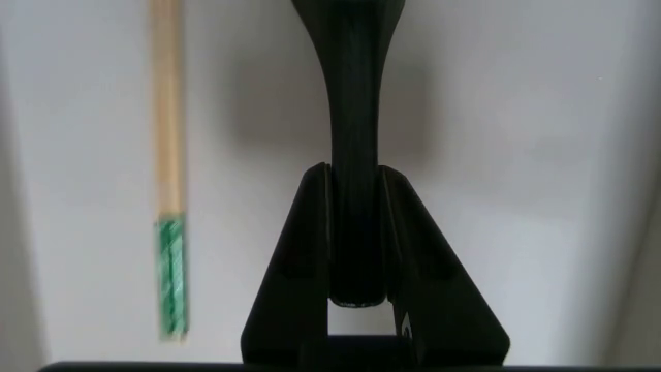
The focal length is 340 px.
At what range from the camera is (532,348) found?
0.201 metres

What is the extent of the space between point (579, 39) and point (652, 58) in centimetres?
3.5

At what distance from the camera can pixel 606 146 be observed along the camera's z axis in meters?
0.175

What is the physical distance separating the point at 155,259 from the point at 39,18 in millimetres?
136

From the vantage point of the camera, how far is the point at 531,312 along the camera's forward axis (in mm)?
196

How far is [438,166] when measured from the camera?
7.19 inches

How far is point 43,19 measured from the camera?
0.543ft

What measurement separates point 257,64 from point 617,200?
202mm

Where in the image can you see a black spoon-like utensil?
(351, 114)

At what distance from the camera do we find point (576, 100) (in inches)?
6.68

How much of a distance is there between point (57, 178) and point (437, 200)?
21.0cm

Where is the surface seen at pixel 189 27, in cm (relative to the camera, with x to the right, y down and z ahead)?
(-7.1, -8.0, 17.1)

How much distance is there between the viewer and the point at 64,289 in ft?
0.649

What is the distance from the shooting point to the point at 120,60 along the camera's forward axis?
173mm

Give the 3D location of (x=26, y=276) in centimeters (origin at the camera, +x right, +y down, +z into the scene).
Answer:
(-17.3, 5.3, 19.1)
